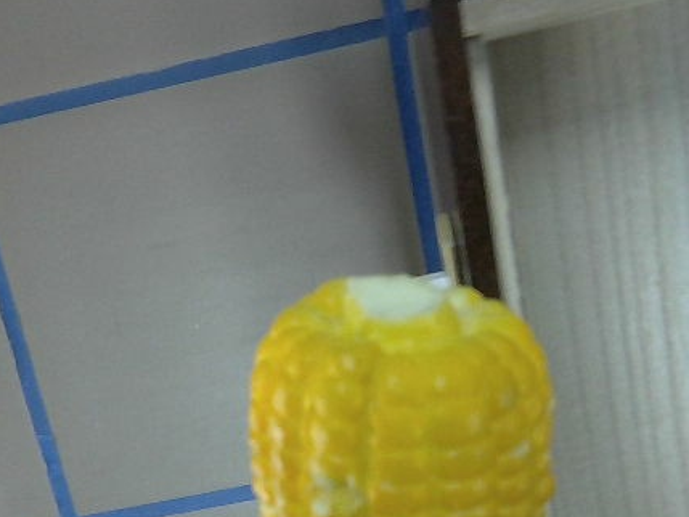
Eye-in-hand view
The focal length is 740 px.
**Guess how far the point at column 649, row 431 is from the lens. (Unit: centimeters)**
roughly 38.0 centimeters

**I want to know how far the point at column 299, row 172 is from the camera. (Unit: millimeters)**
roughly 407 millimeters

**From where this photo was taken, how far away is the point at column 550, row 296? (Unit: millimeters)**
roughly 383 millimeters

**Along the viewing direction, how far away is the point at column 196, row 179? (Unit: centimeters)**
roughly 40.8 centimeters

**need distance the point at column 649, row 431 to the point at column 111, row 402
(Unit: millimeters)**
roughly 296 millimeters

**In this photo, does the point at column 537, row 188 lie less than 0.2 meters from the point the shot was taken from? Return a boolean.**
false

